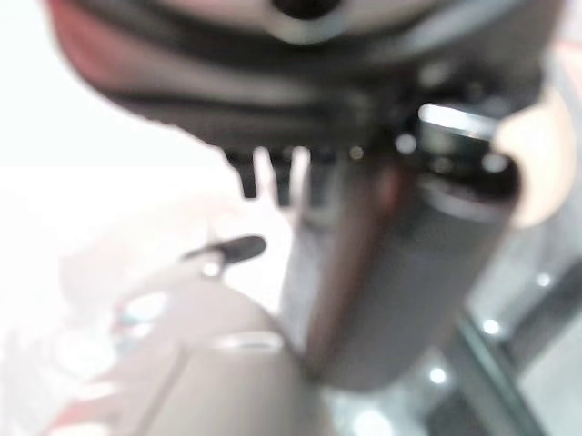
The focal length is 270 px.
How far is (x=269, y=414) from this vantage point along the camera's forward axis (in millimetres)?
96

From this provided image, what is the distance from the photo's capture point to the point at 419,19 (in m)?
0.038

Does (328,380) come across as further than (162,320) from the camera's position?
No

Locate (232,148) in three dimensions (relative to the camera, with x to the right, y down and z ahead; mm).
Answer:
(-20, -22, 76)

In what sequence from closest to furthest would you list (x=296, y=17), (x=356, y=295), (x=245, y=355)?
1. (x=296, y=17)
2. (x=356, y=295)
3. (x=245, y=355)

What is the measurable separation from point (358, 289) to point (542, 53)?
5.2 centimetres

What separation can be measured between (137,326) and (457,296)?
7.41 inches

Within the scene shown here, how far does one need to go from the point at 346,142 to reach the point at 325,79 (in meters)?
0.017

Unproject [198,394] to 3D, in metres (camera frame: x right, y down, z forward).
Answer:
(-0.040, 0.063, 0.104)

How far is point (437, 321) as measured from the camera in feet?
0.205

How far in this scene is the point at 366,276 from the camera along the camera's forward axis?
61 millimetres

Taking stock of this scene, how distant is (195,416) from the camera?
0.096m

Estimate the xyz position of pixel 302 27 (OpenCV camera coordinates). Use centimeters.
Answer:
(0.0, -2.8, 3.9)

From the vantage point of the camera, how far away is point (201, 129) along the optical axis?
2.41 inches

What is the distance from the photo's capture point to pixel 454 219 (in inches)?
1.75

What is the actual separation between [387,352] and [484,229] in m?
0.043

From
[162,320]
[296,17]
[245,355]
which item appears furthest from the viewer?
[162,320]

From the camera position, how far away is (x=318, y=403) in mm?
104

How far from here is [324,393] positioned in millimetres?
99

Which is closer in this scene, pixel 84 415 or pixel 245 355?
pixel 84 415

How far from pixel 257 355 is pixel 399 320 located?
70 millimetres

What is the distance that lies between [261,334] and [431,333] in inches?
3.02
